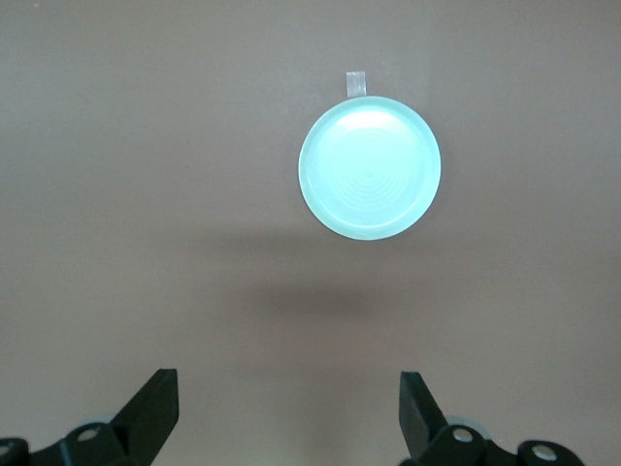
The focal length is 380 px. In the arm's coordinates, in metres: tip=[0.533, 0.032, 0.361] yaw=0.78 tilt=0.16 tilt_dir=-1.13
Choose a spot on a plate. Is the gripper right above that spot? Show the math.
Plate: pixel (370, 155)
Spot straight below the gripper: (319, 220)
Gap right in the image ≈ 0.068 m
Gap up in the image ≈ 0.086 m
Image right, in the arm's axes = (cos(yaw), sin(yaw)) = (cos(0.78), sin(0.78)) = (0.711, 0.703)
Image up, in the arm's axes = (-sin(yaw), cos(yaw)) = (-0.703, 0.711)
Move = gap right × image right + gap up × image up = 0.068 × (0.711, 0.703) + 0.086 × (-0.703, 0.711) = (-0.012, 0.109) m
Target = tip + move = (0.533, 0.032) + (-0.012, 0.109) = (0.521, 0.141) m
Length of the move = √((-0.012)² + 0.109²) = 0.110 m
Lined up (within 0.02 m)? 0.110 ≥ 0.02, so no
